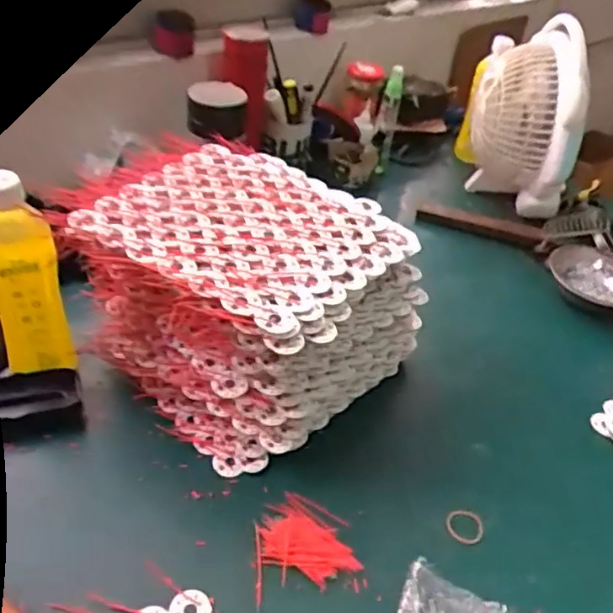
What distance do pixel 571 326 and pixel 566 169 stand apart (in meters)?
0.241

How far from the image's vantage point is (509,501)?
586 millimetres

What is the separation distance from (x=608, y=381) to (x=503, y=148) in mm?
397

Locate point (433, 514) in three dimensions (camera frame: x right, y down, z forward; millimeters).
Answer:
(117, 193, 567)

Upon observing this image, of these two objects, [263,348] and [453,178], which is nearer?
[263,348]

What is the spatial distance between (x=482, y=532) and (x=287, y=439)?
19.4cm

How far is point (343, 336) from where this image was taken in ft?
1.845

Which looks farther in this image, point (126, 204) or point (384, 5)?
point (384, 5)

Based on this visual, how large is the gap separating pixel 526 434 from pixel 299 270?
0.316m

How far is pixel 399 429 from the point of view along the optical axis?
637 mm

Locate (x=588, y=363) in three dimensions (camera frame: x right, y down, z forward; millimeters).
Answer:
(340, 69, 740)

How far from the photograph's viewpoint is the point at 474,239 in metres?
0.939

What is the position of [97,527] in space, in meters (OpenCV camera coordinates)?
(-0.177, 0.187, 0.518)

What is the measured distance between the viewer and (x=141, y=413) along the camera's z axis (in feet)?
1.983

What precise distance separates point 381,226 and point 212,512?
31.2cm

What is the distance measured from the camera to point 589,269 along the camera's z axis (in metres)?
0.878

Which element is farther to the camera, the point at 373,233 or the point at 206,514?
the point at 373,233

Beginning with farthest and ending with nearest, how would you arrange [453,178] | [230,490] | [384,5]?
[384,5]
[453,178]
[230,490]

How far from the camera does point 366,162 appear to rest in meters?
1.012

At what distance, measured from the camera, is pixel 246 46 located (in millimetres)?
842

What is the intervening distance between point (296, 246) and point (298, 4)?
62.3 cm

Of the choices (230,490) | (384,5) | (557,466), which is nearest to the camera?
(230,490)

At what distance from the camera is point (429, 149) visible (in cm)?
113.0
